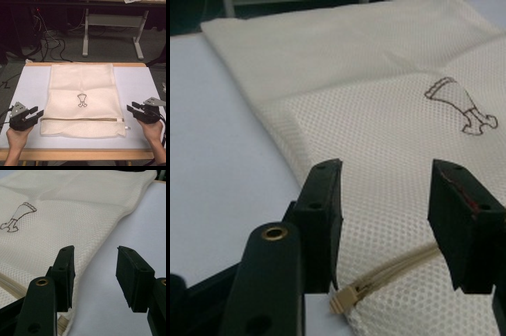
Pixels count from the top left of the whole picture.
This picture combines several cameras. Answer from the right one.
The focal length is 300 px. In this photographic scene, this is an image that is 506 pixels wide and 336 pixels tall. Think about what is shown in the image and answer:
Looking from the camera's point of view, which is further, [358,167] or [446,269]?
[358,167]

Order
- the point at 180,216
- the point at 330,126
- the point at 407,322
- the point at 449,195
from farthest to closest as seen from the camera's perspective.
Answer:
1. the point at 330,126
2. the point at 180,216
3. the point at 407,322
4. the point at 449,195

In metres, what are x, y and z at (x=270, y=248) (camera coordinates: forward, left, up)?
(0.066, 0.014, -0.017)

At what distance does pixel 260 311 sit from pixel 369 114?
24.9 cm

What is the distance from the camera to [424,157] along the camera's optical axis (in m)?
0.26

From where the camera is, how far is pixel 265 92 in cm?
30.9

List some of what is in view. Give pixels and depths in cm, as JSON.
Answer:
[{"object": "bag", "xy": [453, 91], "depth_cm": 30.4}]

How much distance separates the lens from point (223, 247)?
19.9 cm

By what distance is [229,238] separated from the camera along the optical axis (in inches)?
7.99

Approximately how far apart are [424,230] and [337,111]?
13.3 centimetres

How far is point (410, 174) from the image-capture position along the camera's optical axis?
0.809 feet

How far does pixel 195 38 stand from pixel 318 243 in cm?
38.5

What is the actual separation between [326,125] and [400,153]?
0.227 feet

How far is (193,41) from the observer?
1.226 ft

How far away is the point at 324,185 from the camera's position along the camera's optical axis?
88mm

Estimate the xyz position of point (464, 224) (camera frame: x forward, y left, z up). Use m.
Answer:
(0.077, -0.033, -0.015)

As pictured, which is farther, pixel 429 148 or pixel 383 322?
pixel 429 148

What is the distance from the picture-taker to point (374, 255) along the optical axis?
0.19 meters
